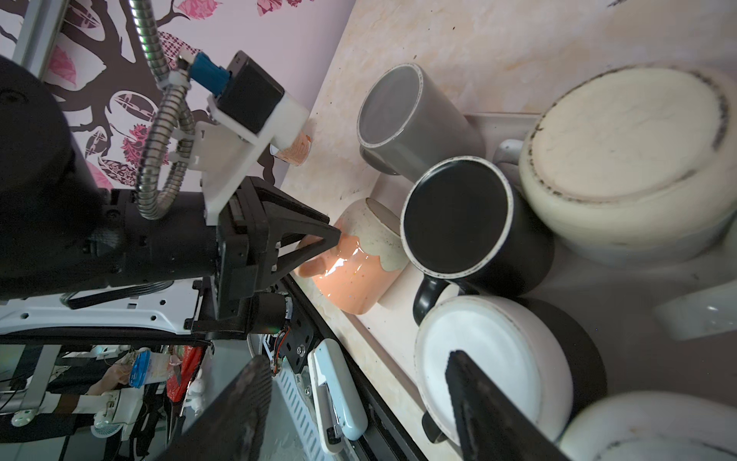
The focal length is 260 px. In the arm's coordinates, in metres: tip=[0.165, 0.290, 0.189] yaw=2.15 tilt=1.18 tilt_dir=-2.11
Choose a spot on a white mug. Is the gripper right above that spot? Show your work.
White mug: at (490, 359)
Spot straight below the gripper: (518, 368)
Gap right in the image ≈ 0.020 m (as if seen from straight overhead; perspective puts the point's pixel left of the landing spot)
Gap up in the image ≈ 0.004 m
Image right, in the arm's axes = (cos(yaw), sin(yaw)) = (cos(2.15), sin(2.15)) = (-0.547, 0.837)
Image up, in the arm's axes = (-sin(yaw), cos(yaw)) = (-0.837, -0.547)
Move = gap right × image right + gap up × image up = 0.020 × (-0.547, 0.837) + 0.004 × (-0.837, -0.547) = (-0.014, 0.015) m
Target = tip + move = (0.165, 0.290) + (-0.014, 0.015) = (0.151, 0.305) m
Length of the move = √((-0.014)² + 0.015²) = 0.021 m
Lined up (within 0.02 m)? 0.021 ≥ 0.02, so no
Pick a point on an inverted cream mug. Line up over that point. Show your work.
Inverted cream mug: at (626, 131)
Spot straight below the gripper: (518, 368)
Gap right in the image ≈ 0.103 m
Gap up in the image ≈ 0.090 m
Image right, in the arm's axes = (cos(yaw), sin(yaw)) = (cos(2.15), sin(2.15)) = (-0.547, 0.837)
Image up, in the arm's axes = (-sin(yaw), cos(yaw)) = (-0.837, -0.547)
Move = gap right × image right + gap up × image up = 0.103 × (-0.547, 0.837) + 0.090 × (-0.837, -0.547) = (-0.132, 0.037) m
Target = tip + move = (0.165, 0.290) + (-0.132, 0.037) = (0.033, 0.327) m
Length of the move = √((-0.132)² + 0.037²) = 0.137 m
Lined up already (within 0.02 m)? 0.137 ≥ 0.02, so no
